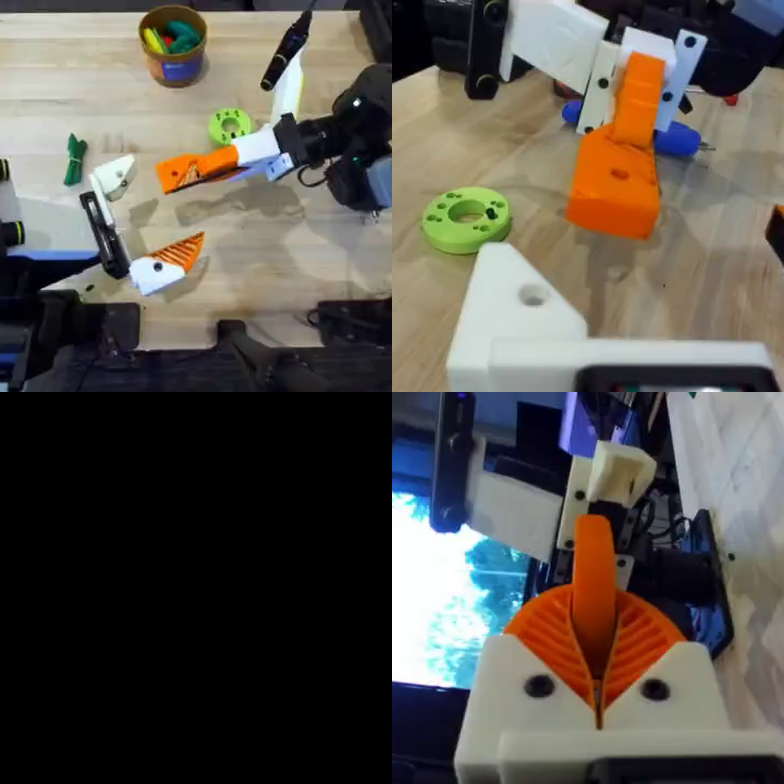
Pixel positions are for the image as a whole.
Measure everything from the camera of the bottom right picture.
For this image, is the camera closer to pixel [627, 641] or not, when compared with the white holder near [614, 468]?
Yes.

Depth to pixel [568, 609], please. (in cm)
15.0 centimetres.

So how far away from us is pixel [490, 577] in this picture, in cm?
295.3 centimetres.

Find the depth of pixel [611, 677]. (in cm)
12.3 centimetres.

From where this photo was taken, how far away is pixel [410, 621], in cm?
264.2 centimetres.

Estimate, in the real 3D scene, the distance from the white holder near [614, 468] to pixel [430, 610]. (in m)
2.708 metres.

